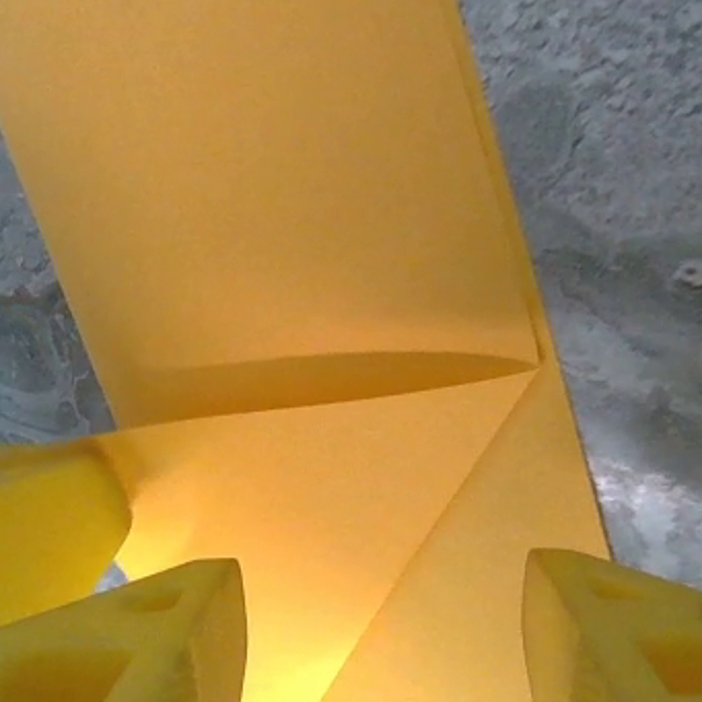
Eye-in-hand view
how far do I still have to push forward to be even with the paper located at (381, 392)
Close to 1.4in.

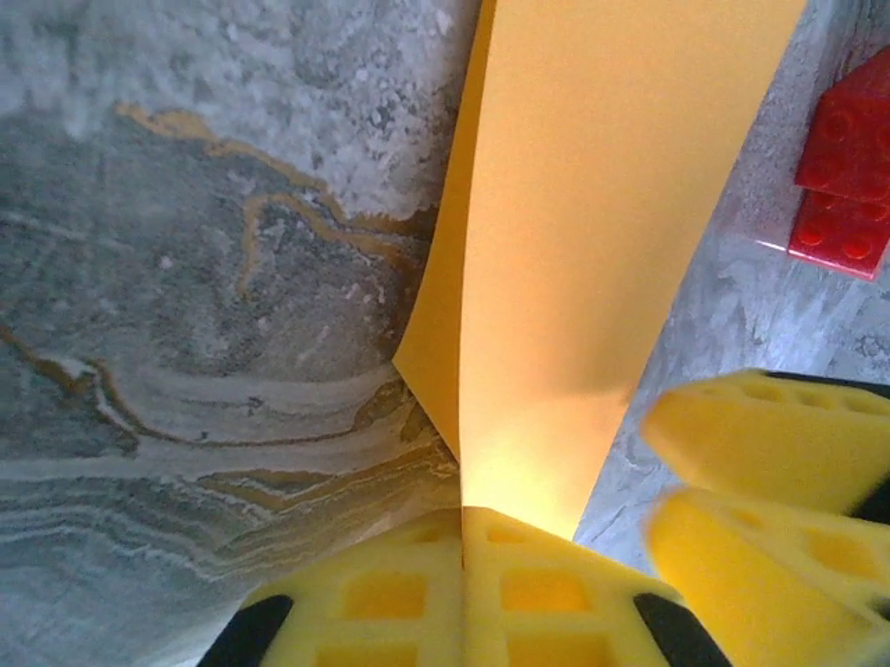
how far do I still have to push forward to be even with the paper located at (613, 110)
Close to 1.3in.

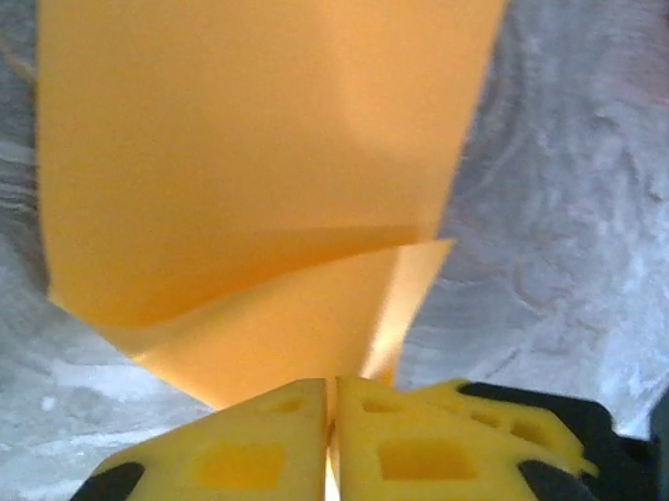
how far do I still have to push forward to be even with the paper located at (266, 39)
Close to 1.2in.

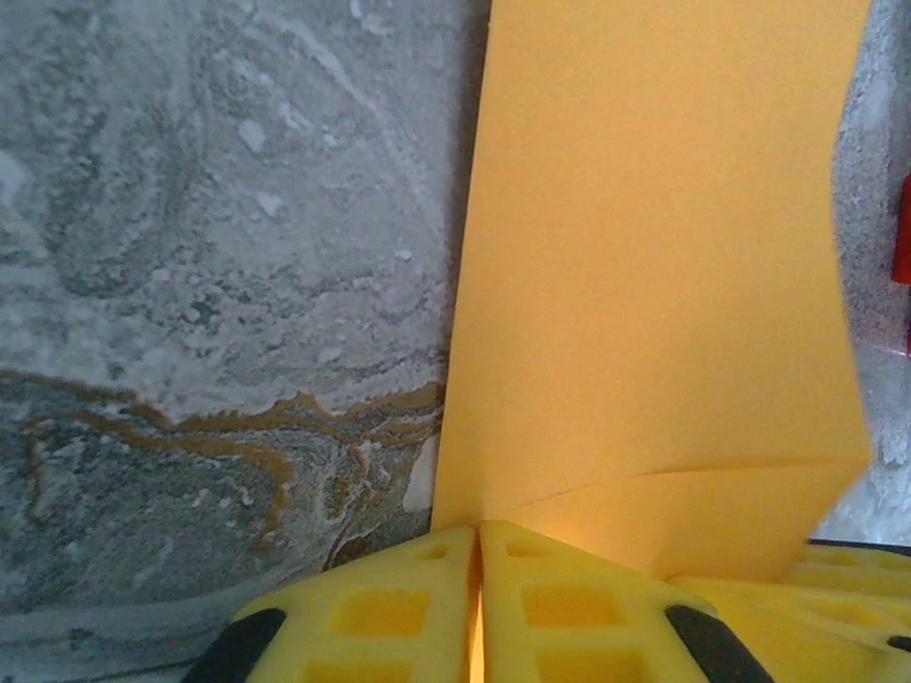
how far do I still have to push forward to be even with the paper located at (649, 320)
Close to 1.0in.

